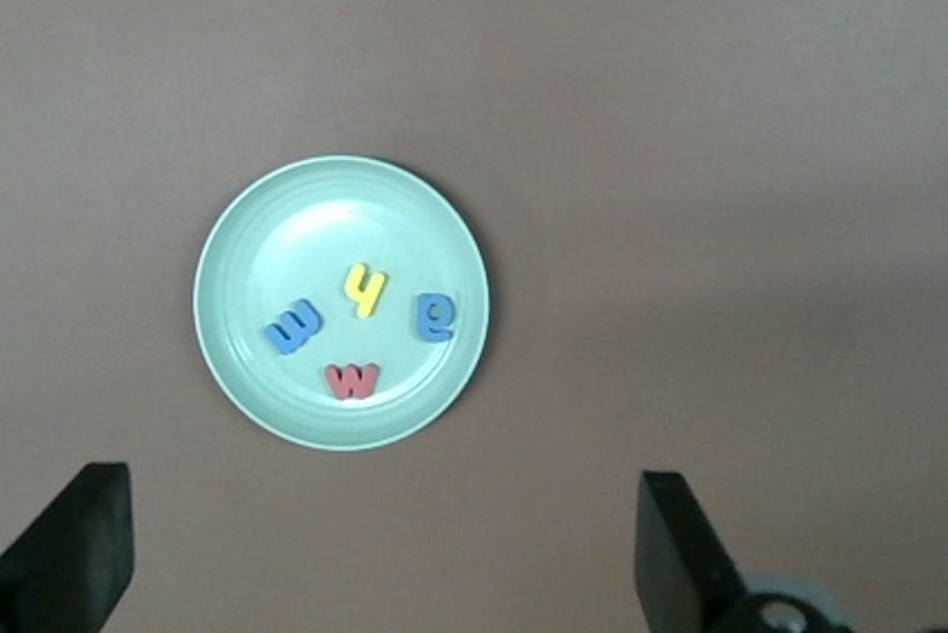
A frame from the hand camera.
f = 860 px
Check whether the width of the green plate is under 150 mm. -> no
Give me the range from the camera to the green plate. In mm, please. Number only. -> 599
